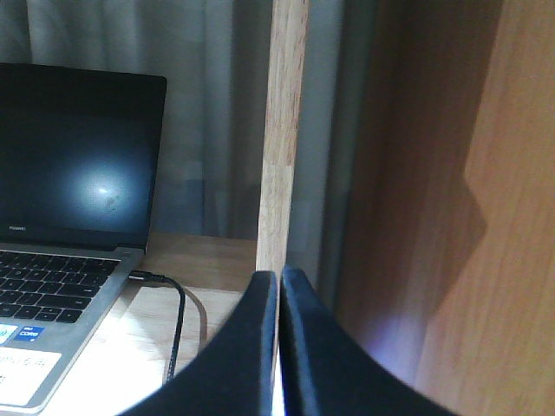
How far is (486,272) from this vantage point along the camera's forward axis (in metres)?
0.333

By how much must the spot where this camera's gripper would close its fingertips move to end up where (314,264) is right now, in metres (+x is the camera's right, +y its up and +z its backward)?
(0.065, -0.092, -0.608)

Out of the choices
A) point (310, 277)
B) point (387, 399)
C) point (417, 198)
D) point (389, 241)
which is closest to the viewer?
point (387, 399)

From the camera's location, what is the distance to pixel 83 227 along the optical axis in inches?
20.87

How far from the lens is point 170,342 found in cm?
40.9

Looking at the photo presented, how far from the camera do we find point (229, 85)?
2.127 feet

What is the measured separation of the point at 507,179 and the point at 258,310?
279 millimetres

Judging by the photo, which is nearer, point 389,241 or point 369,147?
point 389,241

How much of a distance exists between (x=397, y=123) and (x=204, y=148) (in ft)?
0.968

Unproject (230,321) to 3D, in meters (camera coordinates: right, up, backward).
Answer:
(-0.009, -0.026, -0.089)

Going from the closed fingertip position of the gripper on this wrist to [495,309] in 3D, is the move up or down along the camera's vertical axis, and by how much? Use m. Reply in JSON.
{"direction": "down", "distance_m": 0.057}

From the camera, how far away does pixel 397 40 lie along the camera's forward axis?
55.7 centimetres

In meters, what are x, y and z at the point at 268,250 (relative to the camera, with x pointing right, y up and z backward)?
(-0.005, -0.035, -0.260)

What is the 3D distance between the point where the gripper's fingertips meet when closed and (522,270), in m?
0.243

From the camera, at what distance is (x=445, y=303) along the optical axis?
1.271 ft

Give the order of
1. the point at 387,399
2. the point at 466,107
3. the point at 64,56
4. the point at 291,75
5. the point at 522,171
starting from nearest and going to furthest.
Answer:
the point at 387,399, the point at 291,75, the point at 522,171, the point at 466,107, the point at 64,56

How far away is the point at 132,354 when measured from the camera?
390mm

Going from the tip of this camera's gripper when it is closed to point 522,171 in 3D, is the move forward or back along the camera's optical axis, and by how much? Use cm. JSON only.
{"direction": "forward", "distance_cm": 17.8}

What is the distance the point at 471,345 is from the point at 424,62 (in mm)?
279

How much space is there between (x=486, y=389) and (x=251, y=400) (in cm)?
34.3

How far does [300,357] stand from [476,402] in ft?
1.114

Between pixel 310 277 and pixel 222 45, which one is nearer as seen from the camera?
pixel 222 45

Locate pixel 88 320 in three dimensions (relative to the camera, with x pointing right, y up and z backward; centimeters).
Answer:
(-17.2, -11.7, -39.9)

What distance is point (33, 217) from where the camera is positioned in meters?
0.524

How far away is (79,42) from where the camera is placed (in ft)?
2.055

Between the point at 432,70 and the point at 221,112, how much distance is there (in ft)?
1.071

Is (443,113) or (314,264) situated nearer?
(443,113)
